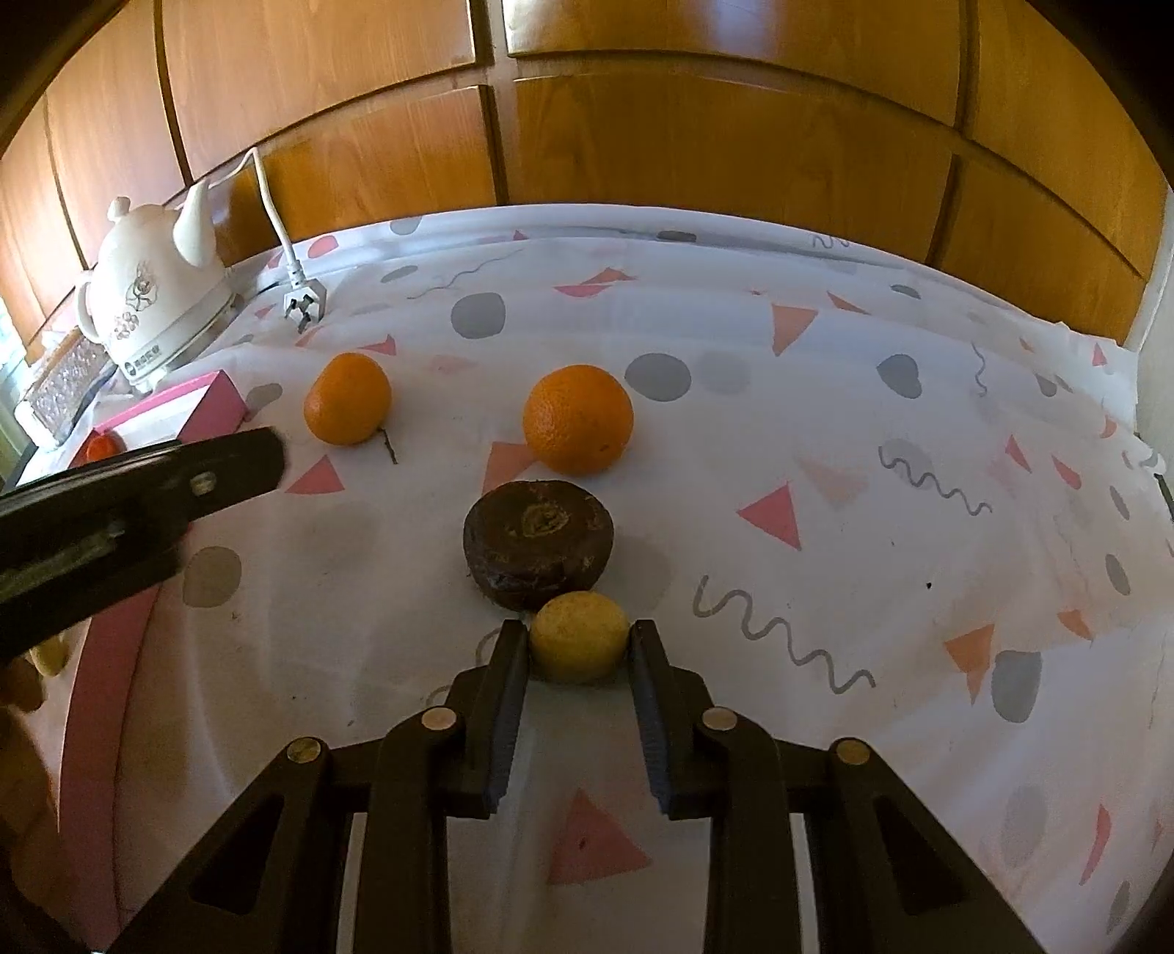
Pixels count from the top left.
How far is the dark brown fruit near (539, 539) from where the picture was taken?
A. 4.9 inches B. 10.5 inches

A.

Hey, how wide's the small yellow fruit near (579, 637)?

1.0 inches.

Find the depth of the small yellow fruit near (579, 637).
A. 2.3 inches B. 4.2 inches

B.

